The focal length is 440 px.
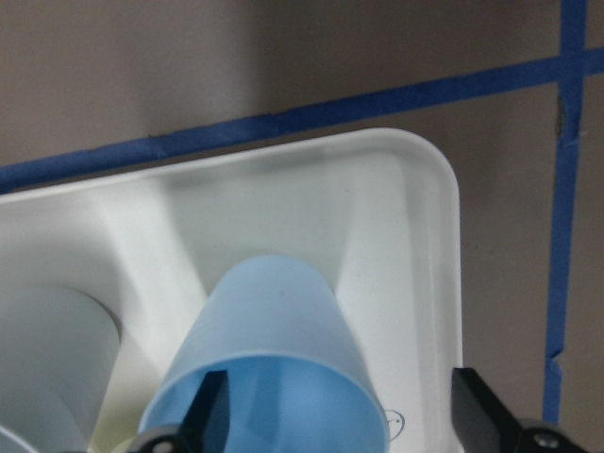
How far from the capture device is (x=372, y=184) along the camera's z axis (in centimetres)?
20.2

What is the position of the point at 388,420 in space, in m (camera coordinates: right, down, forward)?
(0.049, 0.120, 0.272)

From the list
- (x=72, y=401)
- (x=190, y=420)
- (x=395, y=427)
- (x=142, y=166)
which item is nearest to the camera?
(x=190, y=420)

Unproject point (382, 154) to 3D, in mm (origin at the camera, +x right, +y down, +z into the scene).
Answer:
(32, -32, 196)

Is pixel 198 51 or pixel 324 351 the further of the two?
pixel 198 51

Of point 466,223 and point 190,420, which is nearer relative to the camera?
point 190,420

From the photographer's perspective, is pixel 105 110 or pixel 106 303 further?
pixel 106 303

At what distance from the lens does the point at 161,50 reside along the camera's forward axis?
17.5cm

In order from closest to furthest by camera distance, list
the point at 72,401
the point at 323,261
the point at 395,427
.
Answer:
1. the point at 72,401
2. the point at 323,261
3. the point at 395,427

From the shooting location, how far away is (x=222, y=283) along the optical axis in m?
0.202

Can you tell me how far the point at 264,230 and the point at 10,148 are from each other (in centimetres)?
11.5

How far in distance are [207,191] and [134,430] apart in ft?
0.531

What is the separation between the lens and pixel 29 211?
0.200m

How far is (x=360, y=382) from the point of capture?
130 millimetres

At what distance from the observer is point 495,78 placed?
185 mm

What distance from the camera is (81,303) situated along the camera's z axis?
214mm

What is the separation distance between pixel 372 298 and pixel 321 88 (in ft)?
0.360

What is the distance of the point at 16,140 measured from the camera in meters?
0.188

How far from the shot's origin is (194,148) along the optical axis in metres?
0.193

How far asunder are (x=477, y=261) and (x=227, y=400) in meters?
0.148

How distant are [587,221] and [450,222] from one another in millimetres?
70

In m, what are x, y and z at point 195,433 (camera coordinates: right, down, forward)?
(-0.026, 0.048, 0.102)

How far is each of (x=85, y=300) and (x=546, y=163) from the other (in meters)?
0.230
